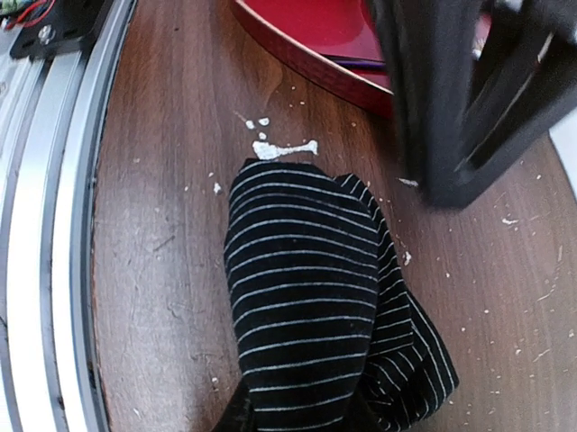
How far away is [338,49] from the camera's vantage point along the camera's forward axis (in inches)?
7.02

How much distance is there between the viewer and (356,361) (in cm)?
7.5

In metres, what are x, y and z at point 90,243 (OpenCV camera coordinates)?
(-0.090, 0.013, 0.117)

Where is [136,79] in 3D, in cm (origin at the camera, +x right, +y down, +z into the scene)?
(-8.8, -7.6, 14.6)

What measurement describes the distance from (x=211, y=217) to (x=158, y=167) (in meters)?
0.036

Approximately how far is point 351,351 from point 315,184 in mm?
54

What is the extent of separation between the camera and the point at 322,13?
0.624 feet

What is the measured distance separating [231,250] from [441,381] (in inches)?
3.52

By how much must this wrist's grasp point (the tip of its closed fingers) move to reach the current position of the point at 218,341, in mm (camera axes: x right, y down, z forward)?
(-31, -3, 23)

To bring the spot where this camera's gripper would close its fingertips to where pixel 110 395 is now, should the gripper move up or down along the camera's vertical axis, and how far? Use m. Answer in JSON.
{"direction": "down", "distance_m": 0.022}

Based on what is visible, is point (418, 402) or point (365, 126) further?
point (365, 126)

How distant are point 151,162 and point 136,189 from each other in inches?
0.59

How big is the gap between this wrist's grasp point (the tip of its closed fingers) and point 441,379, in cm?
5.4

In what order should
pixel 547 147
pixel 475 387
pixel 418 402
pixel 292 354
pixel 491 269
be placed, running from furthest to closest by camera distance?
pixel 547 147
pixel 491 269
pixel 475 387
pixel 418 402
pixel 292 354

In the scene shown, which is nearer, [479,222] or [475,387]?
[475,387]

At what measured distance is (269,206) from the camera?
91 millimetres

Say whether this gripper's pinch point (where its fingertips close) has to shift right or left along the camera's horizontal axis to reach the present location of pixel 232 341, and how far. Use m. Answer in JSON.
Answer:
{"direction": "left", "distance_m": 0.026}

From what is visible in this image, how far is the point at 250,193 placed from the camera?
0.314 feet

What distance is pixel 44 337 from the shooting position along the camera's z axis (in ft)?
0.323

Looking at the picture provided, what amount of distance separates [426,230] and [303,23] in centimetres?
15.5

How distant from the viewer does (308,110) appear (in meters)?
0.157

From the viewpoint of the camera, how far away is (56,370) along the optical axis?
0.313 ft

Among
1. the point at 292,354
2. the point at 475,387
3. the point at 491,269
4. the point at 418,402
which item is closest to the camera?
the point at 292,354

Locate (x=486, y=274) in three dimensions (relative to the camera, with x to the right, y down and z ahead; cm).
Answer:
(10.8, 3.4, 14.6)

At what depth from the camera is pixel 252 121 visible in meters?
0.149

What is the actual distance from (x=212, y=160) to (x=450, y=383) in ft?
0.456

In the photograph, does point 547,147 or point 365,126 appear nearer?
point 365,126
